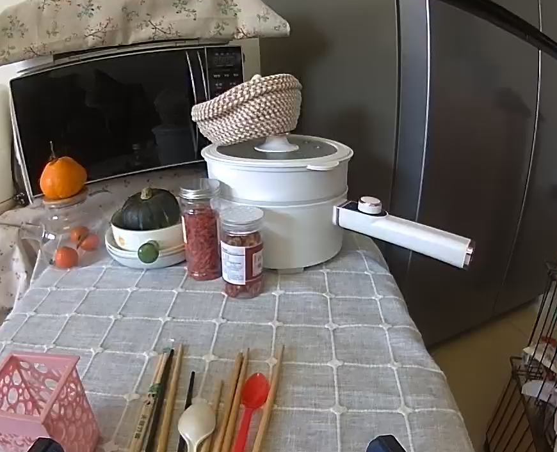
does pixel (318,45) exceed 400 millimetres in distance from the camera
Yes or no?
Yes

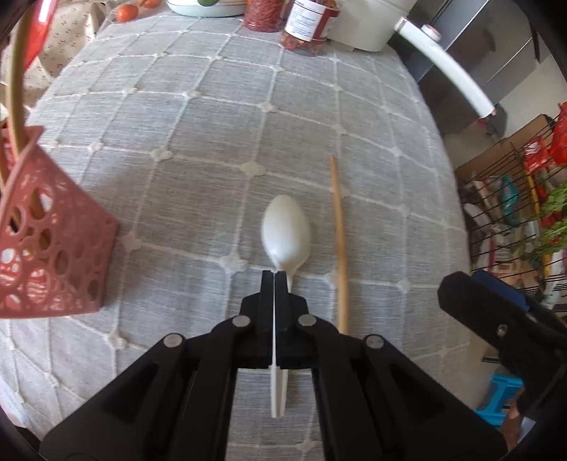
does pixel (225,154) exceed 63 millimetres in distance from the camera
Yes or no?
Yes

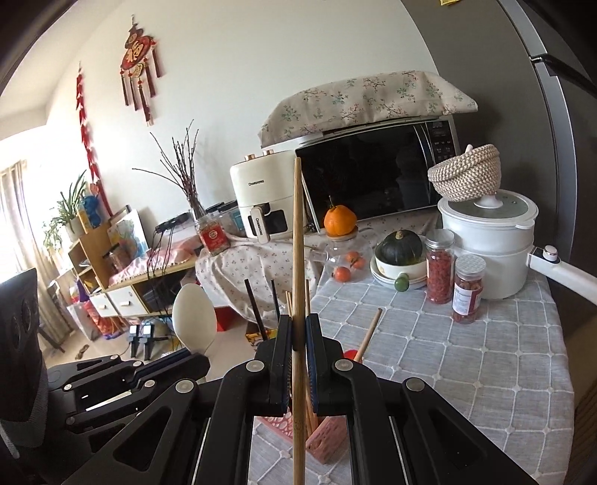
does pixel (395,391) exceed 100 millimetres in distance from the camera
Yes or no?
No

